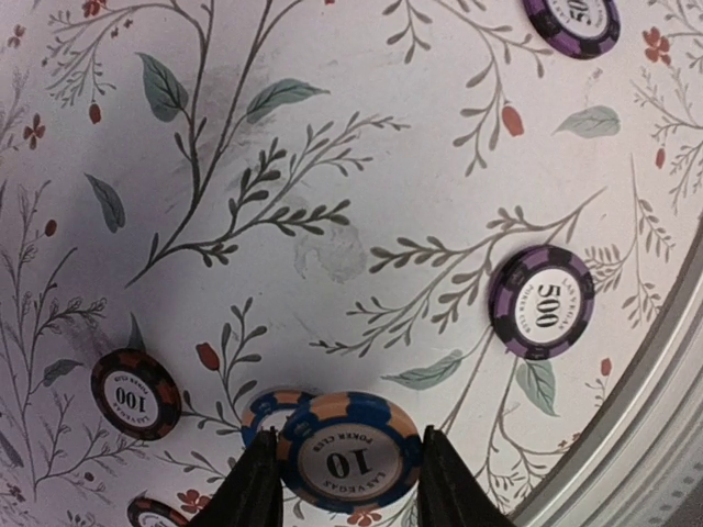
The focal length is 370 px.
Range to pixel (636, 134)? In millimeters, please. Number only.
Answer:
108
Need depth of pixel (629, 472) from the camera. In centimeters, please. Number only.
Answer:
13.4
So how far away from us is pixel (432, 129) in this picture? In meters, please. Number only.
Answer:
0.111
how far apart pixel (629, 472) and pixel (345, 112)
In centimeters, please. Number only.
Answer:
21.6
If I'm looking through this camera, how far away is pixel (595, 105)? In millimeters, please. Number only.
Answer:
107
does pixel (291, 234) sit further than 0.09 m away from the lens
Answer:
yes
